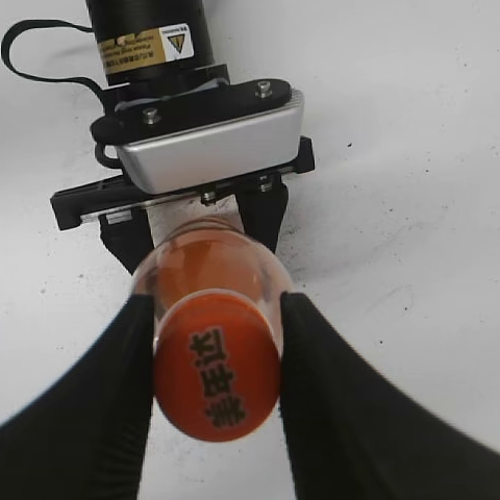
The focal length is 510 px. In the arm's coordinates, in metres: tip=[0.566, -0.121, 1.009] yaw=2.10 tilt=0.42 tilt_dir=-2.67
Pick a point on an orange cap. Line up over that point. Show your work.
Orange cap: pixel (216, 365)
Going straight down, the gripper lands at: (219, 338)
Gap right in the picture: about -0.002 m
Gap up in the picture: about -0.001 m
Picture right, in the arm's axes = (cos(yaw), sin(yaw)) = (cos(2.10), sin(2.10)) = (-0.505, 0.863)
Picture up, in the arm's axes = (-sin(yaw), cos(yaw)) = (-0.863, -0.505)
Move = gap right * picture right + gap up * picture up = -0.002 * (-0.505, 0.863) + (-0.001) * (-0.863, -0.505) = (0.002, -0.001) m
Target = tip + move = (0.566, -0.121) + (0.002, -0.001) = (0.568, -0.122) m
Length of the move = sqrt(0.002^2 + (-0.001)^2) = 0.002 m
Lined up to begin with (within 0.02 m)? 0.002 < 0.02, so yes
